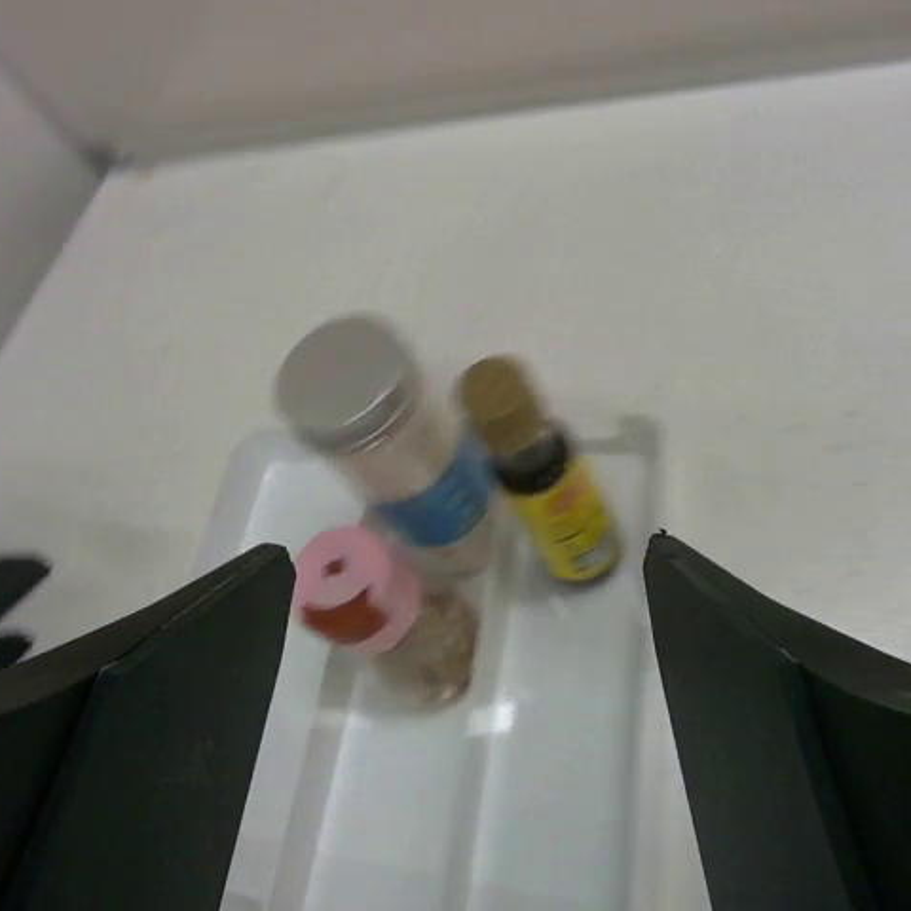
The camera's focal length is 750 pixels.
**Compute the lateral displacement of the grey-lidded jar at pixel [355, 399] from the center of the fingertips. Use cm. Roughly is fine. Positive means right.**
-4

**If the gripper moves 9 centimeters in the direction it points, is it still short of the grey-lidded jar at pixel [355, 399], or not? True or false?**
true

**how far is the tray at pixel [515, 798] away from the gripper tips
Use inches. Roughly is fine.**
9

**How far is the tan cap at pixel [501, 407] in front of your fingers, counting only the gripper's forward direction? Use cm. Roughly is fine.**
10

